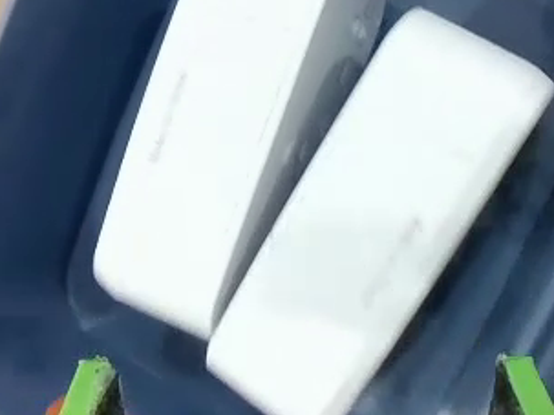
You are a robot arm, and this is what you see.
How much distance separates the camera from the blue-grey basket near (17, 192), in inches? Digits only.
11.2
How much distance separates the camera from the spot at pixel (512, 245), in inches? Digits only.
10.3
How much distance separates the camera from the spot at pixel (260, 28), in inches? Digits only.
8.6
